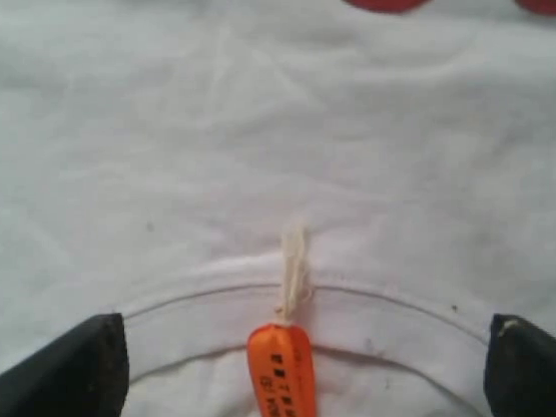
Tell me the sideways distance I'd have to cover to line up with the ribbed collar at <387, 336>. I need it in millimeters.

23 mm to the right

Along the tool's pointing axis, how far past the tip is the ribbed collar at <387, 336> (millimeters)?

approximately 24 mm

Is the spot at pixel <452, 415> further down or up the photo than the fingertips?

down

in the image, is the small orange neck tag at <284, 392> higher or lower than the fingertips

lower

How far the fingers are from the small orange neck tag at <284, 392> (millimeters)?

approximately 19 mm

